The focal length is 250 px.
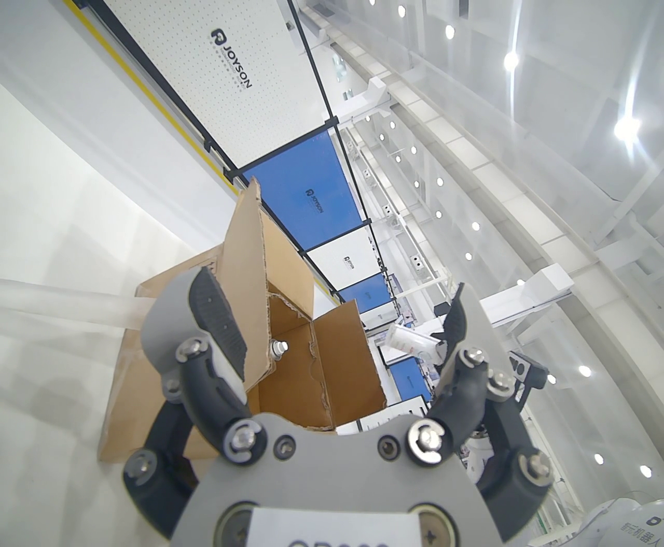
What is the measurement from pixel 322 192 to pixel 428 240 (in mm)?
5369

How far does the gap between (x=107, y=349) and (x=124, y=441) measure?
12.4cm

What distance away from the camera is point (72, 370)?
0.255 metres

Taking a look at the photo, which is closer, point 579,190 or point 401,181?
point 579,190

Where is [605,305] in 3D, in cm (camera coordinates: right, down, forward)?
(476.3, 57.5, 405.7)

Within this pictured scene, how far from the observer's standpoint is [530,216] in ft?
16.119

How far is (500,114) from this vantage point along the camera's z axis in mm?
4977

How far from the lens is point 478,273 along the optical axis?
647.1 cm

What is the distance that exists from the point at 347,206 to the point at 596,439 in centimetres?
666.3

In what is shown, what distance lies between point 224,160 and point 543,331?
6707mm

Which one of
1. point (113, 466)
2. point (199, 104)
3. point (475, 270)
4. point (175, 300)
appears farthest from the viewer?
point (475, 270)

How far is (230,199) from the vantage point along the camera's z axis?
2192mm

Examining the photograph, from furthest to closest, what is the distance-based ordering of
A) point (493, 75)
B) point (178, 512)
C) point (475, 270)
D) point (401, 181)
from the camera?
1. point (401, 181)
2. point (475, 270)
3. point (493, 75)
4. point (178, 512)

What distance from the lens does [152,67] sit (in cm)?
156.5

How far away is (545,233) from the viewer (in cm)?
472.7

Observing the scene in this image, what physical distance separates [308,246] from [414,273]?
4627mm

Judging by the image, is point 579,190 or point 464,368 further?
point 579,190

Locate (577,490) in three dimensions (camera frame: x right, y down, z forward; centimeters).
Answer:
(492.0, 446.5, 439.1)

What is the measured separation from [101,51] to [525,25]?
5.881 meters

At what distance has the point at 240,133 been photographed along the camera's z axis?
6.751 feet

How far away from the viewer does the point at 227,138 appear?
206.1 centimetres

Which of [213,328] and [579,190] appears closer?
[213,328]

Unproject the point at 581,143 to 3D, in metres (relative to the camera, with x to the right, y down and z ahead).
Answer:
(4.185, -2.240, 3.896)
